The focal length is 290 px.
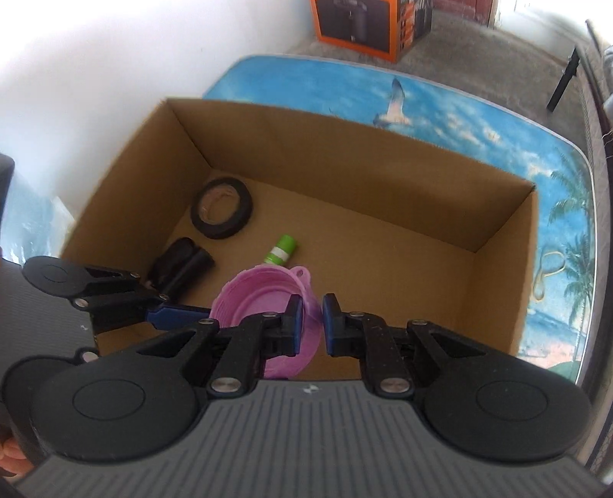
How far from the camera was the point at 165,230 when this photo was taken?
11.16 inches

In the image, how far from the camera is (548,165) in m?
0.251

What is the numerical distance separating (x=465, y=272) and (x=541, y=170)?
17.7 cm

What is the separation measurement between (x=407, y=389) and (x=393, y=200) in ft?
0.616

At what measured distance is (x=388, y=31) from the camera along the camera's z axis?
0.874 m

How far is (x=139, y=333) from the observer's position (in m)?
0.245

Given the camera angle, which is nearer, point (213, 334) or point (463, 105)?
point (213, 334)

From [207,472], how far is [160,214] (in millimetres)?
283

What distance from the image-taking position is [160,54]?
668 millimetres

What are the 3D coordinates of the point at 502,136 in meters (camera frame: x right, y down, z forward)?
(0.230, -0.122, 0.275)

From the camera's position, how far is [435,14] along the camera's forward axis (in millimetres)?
1136

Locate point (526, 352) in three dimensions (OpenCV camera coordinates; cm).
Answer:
(19.4, 10.4, 18.8)

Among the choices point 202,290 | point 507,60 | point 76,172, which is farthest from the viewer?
point 507,60

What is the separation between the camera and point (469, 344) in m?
0.071

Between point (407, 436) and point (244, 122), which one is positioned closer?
point (407, 436)

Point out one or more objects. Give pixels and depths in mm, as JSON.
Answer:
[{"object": "lid", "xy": [260, 295], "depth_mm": 177}, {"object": "orange carton", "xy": [364, 27], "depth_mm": 916}, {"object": "blue beach-print table", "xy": [440, 114], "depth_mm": 299}]

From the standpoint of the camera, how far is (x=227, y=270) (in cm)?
26.2
